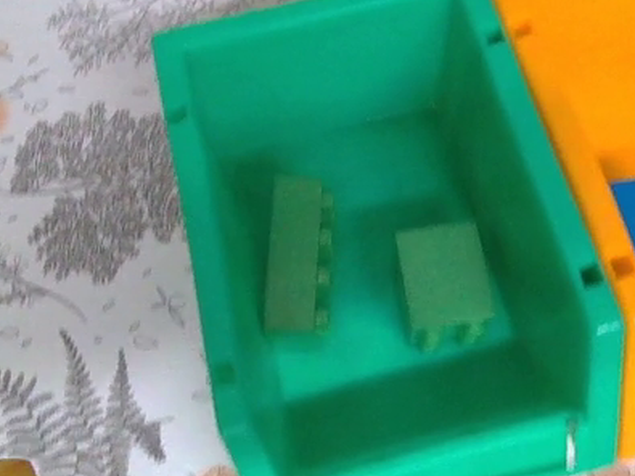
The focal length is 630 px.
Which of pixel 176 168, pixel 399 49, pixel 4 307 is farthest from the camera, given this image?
pixel 4 307

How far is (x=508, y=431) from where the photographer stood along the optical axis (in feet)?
0.66

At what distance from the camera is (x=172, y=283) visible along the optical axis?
0.28 metres

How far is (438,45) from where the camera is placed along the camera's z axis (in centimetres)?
25.2

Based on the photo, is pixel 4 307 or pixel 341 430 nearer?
pixel 341 430

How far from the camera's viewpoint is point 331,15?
225mm

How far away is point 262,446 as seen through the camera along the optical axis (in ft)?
0.59

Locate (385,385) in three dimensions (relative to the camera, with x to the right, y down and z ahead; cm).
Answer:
(2.7, 5.9, 25.0)

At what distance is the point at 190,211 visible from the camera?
7.89 inches

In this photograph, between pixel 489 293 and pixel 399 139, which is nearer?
pixel 489 293

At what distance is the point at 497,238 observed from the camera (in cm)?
24.5

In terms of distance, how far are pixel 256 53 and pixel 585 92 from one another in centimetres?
15.7

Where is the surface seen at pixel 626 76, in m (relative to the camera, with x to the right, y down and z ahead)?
(0.145, -0.076, 0.289)

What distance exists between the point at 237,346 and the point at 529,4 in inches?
6.70

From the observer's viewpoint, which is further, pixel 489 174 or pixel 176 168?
pixel 489 174

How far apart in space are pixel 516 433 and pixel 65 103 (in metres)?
0.25

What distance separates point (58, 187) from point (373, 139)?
148 mm

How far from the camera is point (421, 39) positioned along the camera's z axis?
9.68 inches

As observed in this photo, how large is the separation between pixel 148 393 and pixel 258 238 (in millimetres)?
78

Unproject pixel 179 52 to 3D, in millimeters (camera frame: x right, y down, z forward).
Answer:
(-48, -64, 221)

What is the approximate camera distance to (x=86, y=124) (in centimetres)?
30.6

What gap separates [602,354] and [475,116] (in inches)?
3.91

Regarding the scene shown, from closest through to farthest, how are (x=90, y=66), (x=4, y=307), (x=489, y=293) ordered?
(x=489, y=293), (x=4, y=307), (x=90, y=66)
